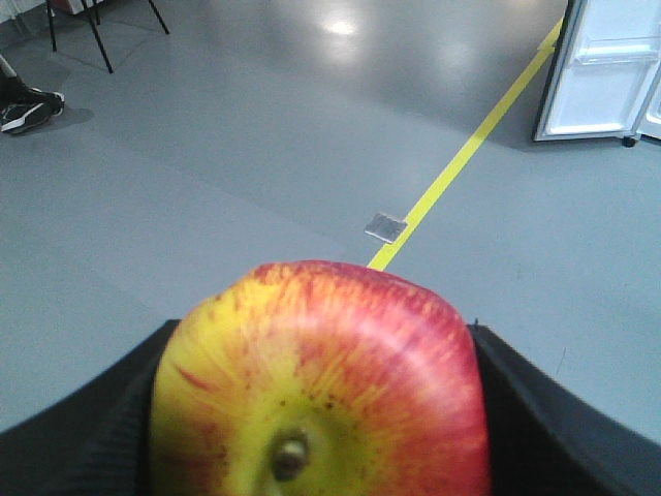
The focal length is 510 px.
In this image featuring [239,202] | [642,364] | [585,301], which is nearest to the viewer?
[642,364]

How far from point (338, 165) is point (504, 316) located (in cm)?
88.4

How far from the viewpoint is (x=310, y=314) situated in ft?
0.31

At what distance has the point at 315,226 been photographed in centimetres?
180.7

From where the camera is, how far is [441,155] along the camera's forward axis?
2.04m

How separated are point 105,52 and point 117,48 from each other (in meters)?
0.22

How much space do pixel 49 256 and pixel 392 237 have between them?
1198mm

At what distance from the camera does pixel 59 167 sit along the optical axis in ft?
7.02

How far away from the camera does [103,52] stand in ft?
8.68

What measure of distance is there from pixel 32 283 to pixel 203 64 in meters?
1.47

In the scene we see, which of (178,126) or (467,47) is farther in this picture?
(467,47)

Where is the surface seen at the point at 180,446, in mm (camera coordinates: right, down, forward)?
(-27, 39, 92)

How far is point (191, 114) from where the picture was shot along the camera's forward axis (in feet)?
7.78

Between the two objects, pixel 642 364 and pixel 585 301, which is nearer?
pixel 642 364

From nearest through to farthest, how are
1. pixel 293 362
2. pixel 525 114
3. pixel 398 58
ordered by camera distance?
pixel 293 362, pixel 525 114, pixel 398 58

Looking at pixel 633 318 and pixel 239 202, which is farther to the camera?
pixel 239 202

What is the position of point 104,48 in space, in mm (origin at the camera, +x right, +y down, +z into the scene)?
(-1252, -1026, 2878)

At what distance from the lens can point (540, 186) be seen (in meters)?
1.87

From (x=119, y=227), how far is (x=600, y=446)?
1.97m

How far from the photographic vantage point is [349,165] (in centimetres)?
203.4

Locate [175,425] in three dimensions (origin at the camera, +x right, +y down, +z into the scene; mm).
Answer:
(-28, 35, 92)

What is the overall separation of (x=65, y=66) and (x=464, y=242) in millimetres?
2313

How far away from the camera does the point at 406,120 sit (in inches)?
87.53
